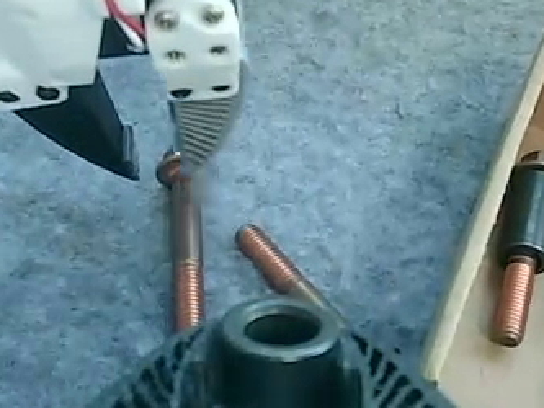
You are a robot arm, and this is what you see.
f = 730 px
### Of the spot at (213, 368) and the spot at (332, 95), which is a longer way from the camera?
the spot at (332, 95)

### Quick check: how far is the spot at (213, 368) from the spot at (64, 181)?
17.2 centimeters

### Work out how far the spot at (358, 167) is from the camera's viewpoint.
28.2 centimeters

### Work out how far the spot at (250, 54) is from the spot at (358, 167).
7.4 centimeters

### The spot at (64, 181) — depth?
27.0 centimeters

